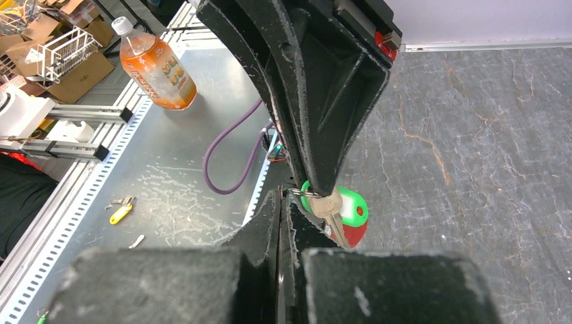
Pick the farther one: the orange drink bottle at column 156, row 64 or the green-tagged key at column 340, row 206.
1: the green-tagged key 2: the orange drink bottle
2: the orange drink bottle
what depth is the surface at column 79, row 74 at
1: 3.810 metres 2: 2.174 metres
2: 2.174 metres
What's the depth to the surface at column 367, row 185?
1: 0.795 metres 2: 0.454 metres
2: 0.454 metres
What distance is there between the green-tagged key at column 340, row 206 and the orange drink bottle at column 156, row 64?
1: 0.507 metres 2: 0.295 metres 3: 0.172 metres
1: 0.507 metres
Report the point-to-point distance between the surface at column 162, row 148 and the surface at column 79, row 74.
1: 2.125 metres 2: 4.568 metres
1: 2.125 metres
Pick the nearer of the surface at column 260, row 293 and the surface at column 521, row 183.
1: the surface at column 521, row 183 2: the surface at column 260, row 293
2: the surface at column 260, row 293
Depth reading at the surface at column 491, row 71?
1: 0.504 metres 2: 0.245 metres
1: 0.504 metres
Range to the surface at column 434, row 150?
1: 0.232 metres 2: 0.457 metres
2: 0.457 metres
